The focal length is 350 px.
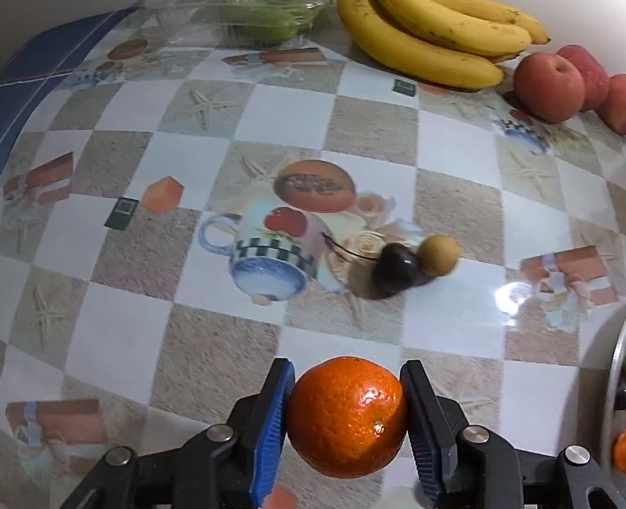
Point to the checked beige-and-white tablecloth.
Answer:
[377,116]

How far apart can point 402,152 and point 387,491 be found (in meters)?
0.220

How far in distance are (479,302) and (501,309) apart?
0.056ft

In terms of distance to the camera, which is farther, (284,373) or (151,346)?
(151,346)

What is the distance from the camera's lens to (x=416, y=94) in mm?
268

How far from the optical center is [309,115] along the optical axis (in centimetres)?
25.1

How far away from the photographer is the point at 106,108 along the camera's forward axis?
25.7 centimetres

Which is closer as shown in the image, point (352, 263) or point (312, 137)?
point (352, 263)

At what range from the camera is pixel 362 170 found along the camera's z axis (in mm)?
231

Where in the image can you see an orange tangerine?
(348, 424)

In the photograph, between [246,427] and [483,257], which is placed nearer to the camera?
[246,427]

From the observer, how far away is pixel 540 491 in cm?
5.5

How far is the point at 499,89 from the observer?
0.290 m

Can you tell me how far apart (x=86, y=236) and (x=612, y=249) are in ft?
1.358

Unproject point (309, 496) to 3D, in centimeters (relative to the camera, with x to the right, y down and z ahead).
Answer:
(-0.5, 12.5, 14.9)

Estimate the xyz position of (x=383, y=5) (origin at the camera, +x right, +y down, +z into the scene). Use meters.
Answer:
(0.057, -0.227, 0.251)

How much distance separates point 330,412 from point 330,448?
1.1 centimetres

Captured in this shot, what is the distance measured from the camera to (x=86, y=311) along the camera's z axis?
0.188 meters

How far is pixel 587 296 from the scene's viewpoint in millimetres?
197
